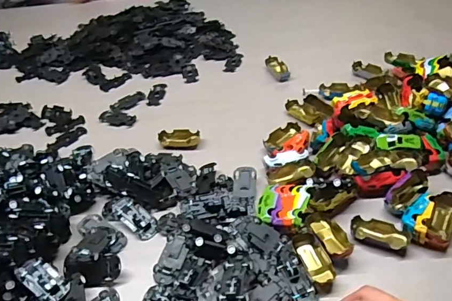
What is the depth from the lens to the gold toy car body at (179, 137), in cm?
64.3
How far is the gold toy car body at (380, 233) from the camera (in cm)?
48.0
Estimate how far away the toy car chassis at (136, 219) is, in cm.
52.4
